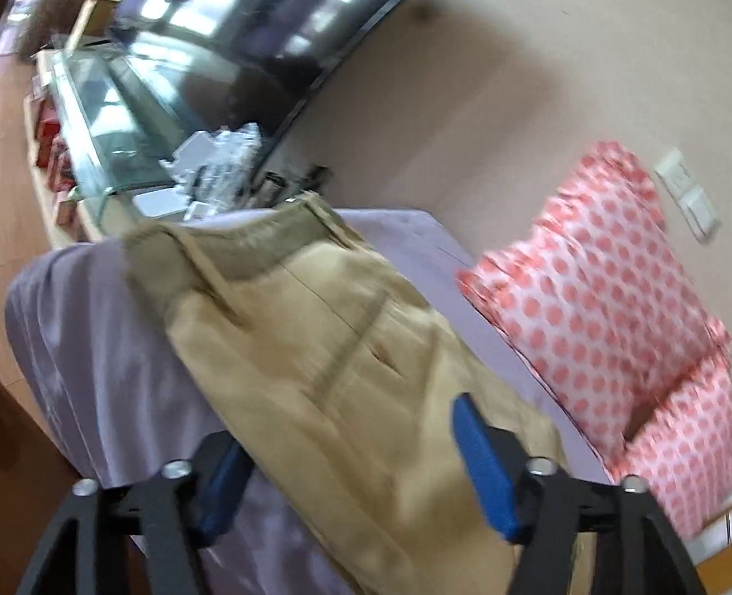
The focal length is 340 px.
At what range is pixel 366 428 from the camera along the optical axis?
0.140 meters

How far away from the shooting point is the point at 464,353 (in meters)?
0.256

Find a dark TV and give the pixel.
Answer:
(263, 12)

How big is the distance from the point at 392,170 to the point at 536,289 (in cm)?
39.1

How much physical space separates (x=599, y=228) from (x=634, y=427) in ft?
1.453

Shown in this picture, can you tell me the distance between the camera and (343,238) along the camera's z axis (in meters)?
0.242

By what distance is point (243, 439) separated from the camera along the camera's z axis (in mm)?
95

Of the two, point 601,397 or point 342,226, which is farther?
point 601,397

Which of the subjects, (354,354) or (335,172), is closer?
(354,354)

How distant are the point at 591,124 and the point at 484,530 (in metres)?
0.693

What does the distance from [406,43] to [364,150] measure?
0.884 ft

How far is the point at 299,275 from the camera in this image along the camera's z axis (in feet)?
0.606

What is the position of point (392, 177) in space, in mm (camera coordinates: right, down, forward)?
(55, -252, 683)

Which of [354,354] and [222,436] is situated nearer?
[222,436]

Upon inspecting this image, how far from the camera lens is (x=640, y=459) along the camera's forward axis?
0.455 meters

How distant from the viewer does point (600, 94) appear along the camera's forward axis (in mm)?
467

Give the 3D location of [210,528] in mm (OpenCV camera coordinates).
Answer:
(-35, 51, 57)

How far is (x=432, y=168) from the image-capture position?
0.646 m
